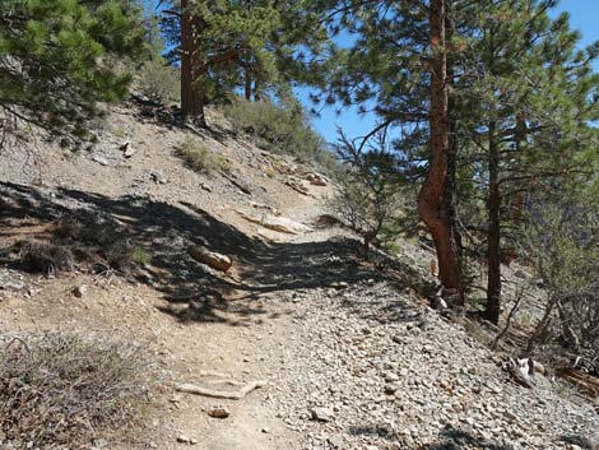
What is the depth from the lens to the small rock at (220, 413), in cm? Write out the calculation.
Edge pixels: (207, 413), (230, 413)
Real span parallel to the image plane ≈ 18.1 cm
Apparent span = 230 − 207 = 23 px
Focal length ≈ 450 px
Distance = focal length × real span / apparent span = 450 × 18.1 / 23 = 354.1 cm
